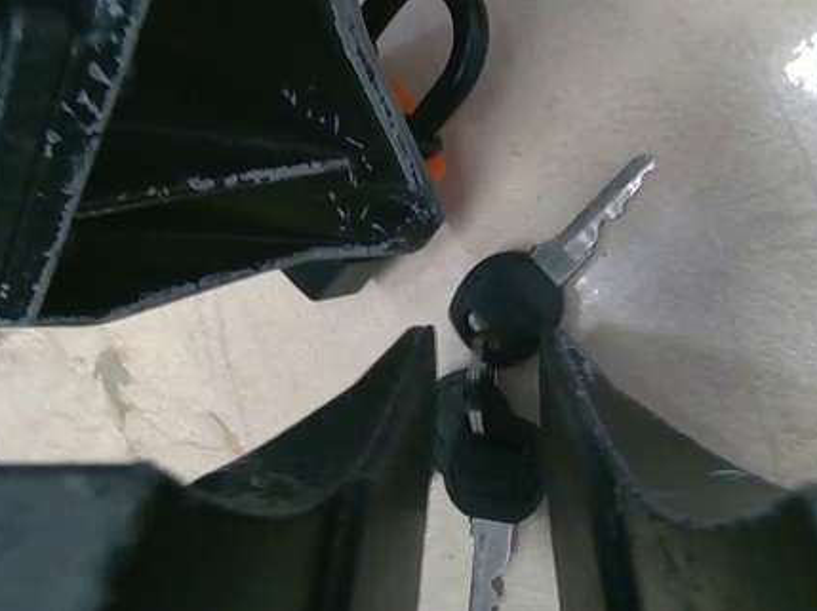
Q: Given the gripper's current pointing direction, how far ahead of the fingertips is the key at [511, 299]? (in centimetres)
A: Approximately 1.1 cm.
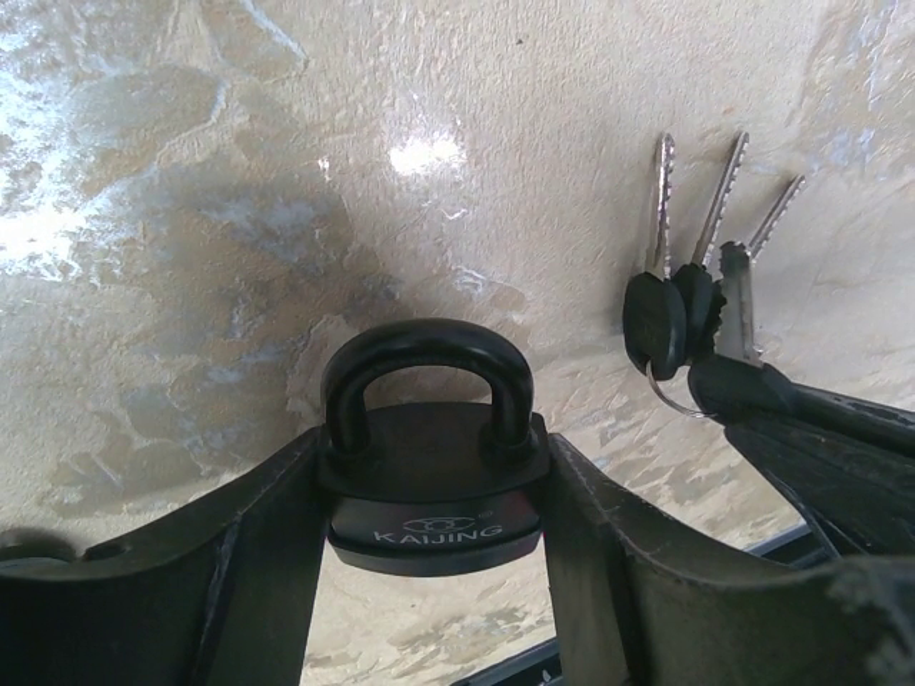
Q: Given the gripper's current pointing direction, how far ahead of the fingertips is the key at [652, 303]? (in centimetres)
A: Approximately 2.5 cm.
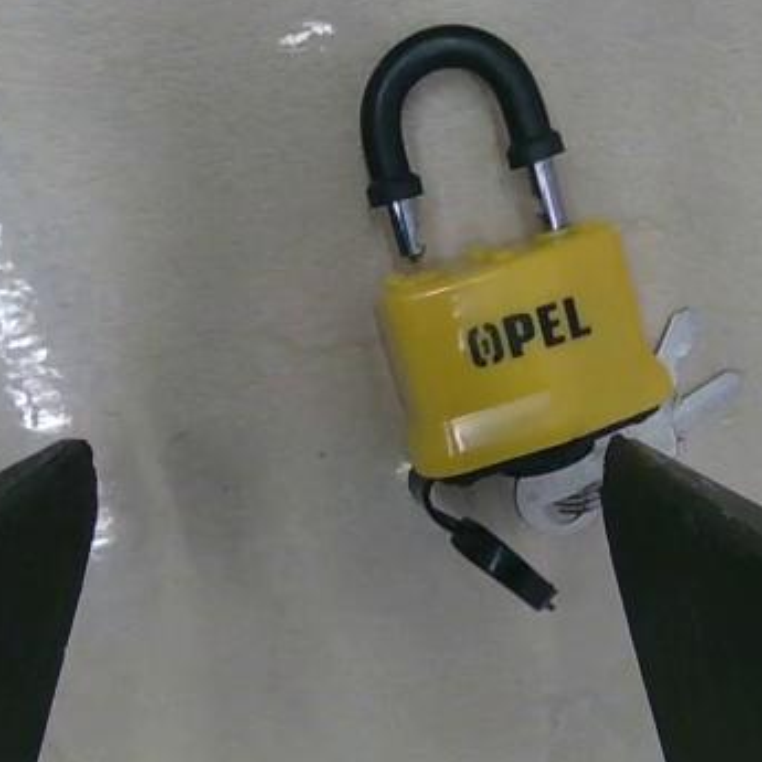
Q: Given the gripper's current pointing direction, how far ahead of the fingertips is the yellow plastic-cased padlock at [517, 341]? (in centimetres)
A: Approximately 1.6 cm.
